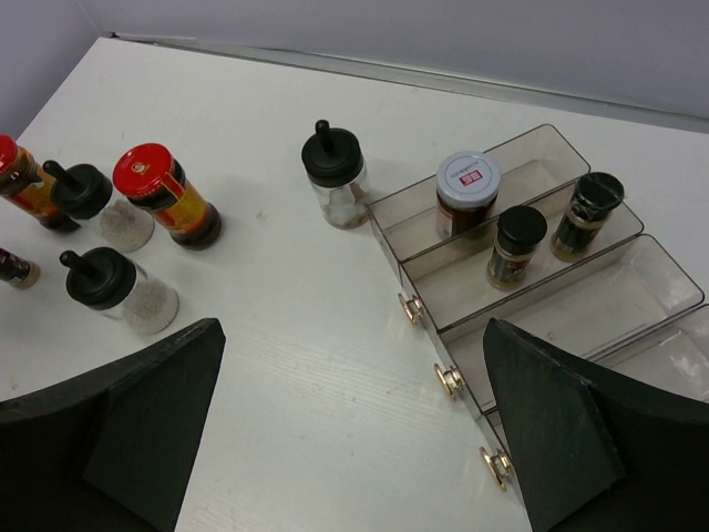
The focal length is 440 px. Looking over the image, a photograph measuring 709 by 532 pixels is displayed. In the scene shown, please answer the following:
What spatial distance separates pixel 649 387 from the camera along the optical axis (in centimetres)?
8.5

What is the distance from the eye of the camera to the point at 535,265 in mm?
472

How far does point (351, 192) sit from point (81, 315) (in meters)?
0.372

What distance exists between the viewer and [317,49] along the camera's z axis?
0.691 metres

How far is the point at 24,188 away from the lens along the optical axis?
20.61 inches

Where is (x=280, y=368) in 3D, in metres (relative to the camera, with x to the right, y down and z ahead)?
(-0.075, 0.112, 0.469)

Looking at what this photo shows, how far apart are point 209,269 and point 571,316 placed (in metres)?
0.412

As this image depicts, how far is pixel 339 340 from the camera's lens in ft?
1.549

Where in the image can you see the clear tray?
(622, 293)

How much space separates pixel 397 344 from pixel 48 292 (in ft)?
1.503

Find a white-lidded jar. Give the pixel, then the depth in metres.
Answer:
(465, 190), 0.414 metres

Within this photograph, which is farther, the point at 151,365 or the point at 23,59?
the point at 23,59

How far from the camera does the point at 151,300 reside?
1.566 ft

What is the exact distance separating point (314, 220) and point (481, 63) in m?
0.323

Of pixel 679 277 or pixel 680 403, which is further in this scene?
pixel 679 277

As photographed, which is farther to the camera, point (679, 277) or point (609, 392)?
point (679, 277)

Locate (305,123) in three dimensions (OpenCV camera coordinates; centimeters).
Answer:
(-6.4, -19.9, 61.7)

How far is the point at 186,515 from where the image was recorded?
1.378ft

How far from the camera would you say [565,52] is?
21.22 inches
